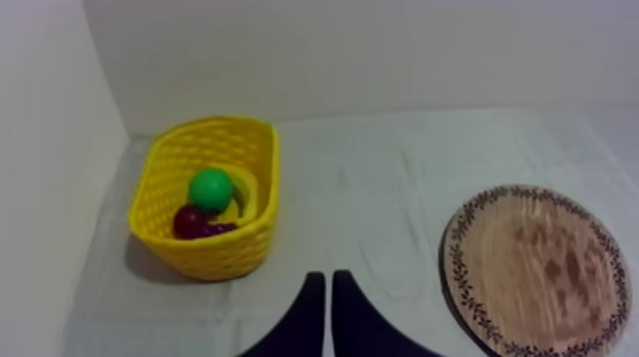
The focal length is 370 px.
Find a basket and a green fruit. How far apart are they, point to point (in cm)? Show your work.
Basket: at (204, 142), depth ≈ 53.4 cm
Green fruit: at (211, 183), depth ≈ 49.0 cm
Difference in the image plane ≈ 6.6 cm
Depth difference = 53.4 - 49.0 = 4.4 cm
Total distance = √(difference in the image plane² + depth difference²) = √(6.6² + 4.4²) = 7.9 cm
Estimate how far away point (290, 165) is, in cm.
60.4
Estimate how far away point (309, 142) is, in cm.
63.7
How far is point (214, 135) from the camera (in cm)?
53.1
